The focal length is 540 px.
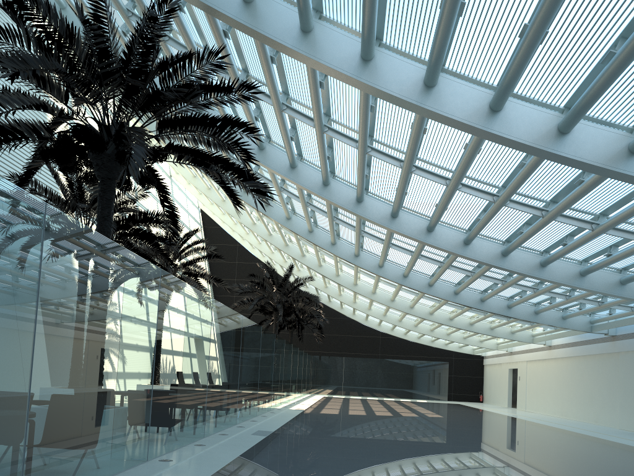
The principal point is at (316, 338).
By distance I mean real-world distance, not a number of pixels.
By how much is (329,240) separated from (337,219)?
2938mm

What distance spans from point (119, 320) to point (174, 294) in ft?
6.33

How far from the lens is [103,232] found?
813 centimetres

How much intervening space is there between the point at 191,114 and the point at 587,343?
18353mm

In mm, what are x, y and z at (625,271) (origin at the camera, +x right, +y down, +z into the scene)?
(7480, -1617, 13082)

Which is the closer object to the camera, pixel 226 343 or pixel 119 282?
pixel 119 282

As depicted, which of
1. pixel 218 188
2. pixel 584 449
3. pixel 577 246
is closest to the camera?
pixel 577 246

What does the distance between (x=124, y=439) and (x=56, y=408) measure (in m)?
1.64

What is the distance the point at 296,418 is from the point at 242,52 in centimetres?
998

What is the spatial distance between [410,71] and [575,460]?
733 centimetres

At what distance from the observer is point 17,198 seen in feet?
14.0

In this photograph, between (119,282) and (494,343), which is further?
(494,343)

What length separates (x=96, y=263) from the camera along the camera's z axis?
18.4ft

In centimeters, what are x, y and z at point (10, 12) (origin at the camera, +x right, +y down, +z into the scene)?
(-433, -460, 762)

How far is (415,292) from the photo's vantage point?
22.5m

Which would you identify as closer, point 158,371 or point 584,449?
point 158,371

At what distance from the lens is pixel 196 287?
19.3 m

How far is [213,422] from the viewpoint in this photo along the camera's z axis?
1081 centimetres

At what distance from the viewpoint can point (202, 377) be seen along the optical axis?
9.81 metres

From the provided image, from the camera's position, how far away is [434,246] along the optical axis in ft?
44.0

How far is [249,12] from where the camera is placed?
25.2 ft

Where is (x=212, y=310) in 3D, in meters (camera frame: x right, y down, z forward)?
(-2.00, -0.53, 10.28)

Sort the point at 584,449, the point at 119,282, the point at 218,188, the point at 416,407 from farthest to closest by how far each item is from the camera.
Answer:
the point at 416,407 > the point at 218,188 > the point at 584,449 > the point at 119,282
